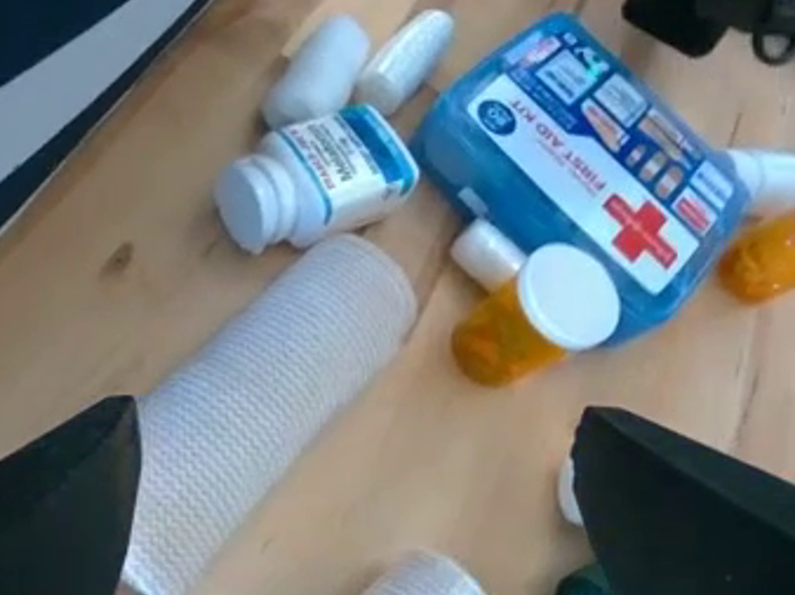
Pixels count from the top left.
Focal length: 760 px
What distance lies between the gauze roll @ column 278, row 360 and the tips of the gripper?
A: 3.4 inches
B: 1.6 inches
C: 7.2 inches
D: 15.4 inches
C
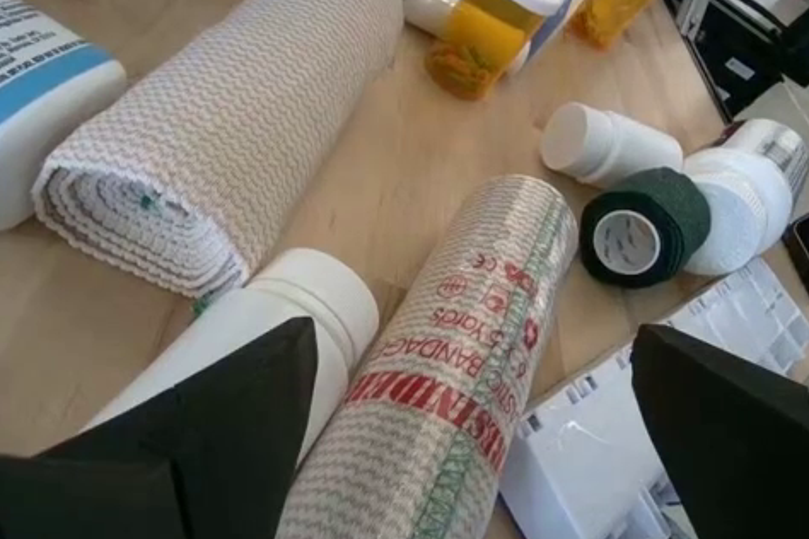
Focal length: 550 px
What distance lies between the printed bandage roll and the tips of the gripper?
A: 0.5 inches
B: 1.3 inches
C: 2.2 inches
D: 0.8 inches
B
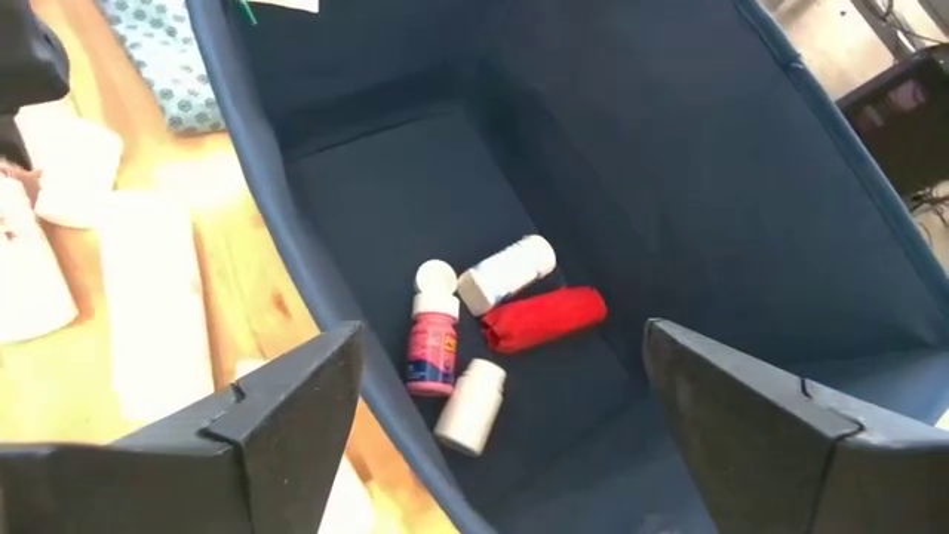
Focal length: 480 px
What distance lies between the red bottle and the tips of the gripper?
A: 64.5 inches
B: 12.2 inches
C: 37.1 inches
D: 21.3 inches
B
